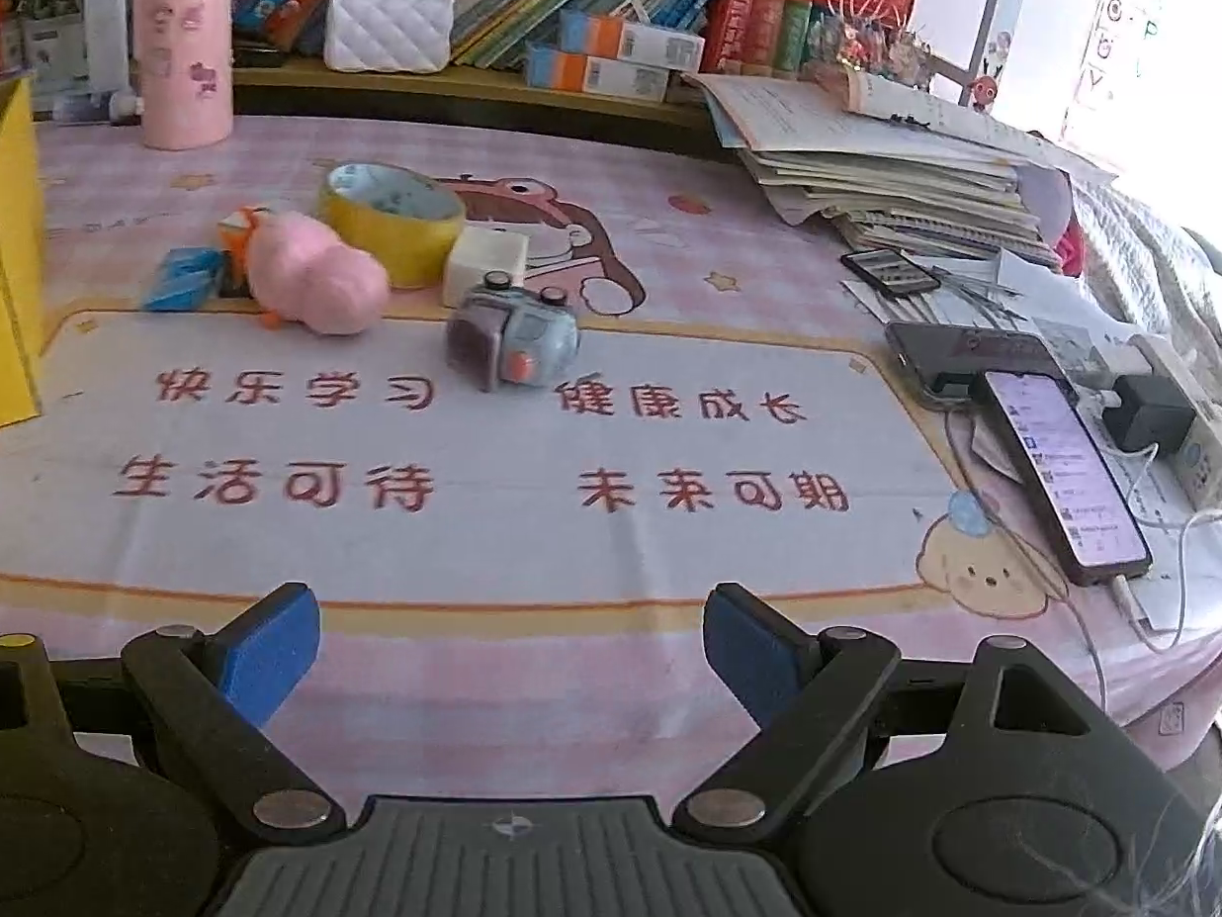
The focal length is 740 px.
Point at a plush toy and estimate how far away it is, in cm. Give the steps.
Position in the image: (305, 277)
Edge pixels: (300, 321), (330, 228)
Apparent size = √((330 - 300)² + (321 - 228)²) = 98 px
Real size ≈ 5.0 cm
Depth = focal length × real size / apparent size = 740 × 5.0 / 98 = 37.8 cm
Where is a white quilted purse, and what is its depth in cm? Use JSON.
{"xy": [393, 32], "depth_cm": 64.9}
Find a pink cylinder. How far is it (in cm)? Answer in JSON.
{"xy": [179, 5], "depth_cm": 49.7}
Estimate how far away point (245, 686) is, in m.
0.096
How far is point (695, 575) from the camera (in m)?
0.289
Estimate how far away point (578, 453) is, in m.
0.337
